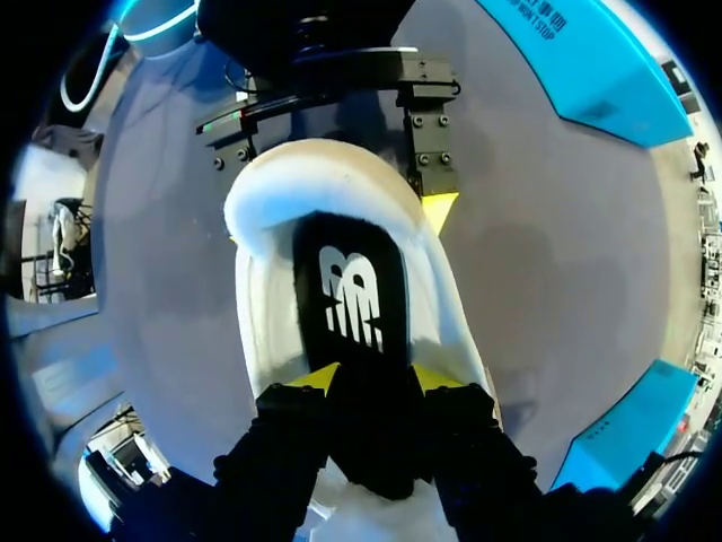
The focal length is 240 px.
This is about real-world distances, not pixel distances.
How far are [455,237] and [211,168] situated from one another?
0.678 ft

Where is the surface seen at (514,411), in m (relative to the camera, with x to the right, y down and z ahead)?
(0.135, 0.131, 0.177)

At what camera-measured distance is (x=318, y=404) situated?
2.99 inches

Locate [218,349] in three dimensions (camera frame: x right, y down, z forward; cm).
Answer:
(-13.6, 6.2, 16.5)

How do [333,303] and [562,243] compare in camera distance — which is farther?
[562,243]

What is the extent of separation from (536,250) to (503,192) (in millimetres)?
54

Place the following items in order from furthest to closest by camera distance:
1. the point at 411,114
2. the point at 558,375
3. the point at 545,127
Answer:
the point at 558,375 → the point at 545,127 → the point at 411,114

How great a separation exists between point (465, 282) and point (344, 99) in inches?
6.72

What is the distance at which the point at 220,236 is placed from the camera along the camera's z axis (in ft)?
0.513

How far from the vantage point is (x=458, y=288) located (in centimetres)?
16.4

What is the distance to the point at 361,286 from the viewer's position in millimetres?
116

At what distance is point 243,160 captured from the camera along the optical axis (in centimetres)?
9.1

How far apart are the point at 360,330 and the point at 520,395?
178mm

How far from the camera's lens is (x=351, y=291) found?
11.6 cm

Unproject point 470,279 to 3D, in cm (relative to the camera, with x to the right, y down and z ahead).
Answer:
(6.9, 0.1, 16.4)

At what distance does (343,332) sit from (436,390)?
0.054 meters

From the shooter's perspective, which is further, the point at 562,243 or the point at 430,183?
the point at 562,243

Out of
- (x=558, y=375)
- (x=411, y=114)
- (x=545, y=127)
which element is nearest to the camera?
(x=411, y=114)

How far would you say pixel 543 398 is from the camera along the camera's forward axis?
0.177m

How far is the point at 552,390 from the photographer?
0.176 m

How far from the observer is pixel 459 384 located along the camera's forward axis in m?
0.087

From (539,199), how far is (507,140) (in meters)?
0.057
